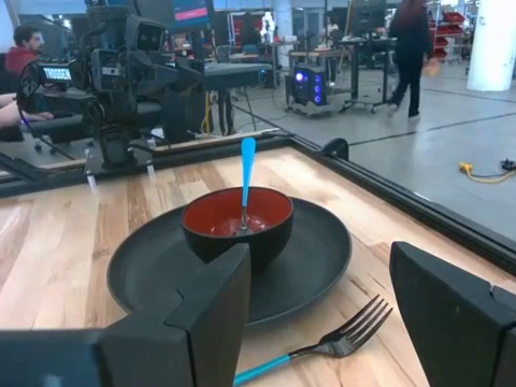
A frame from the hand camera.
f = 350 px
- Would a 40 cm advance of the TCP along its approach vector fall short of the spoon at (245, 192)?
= No
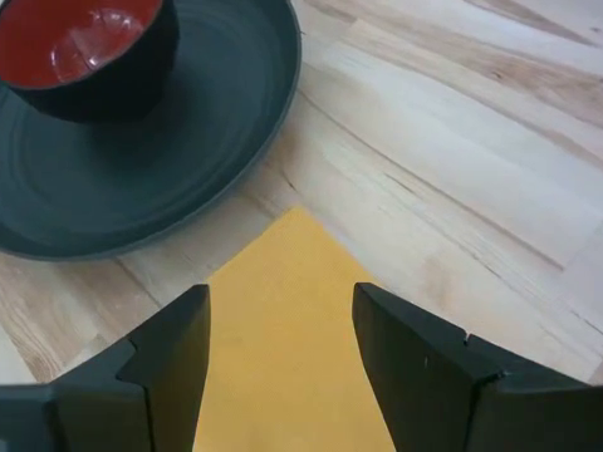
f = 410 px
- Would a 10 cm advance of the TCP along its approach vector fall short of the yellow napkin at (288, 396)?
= No
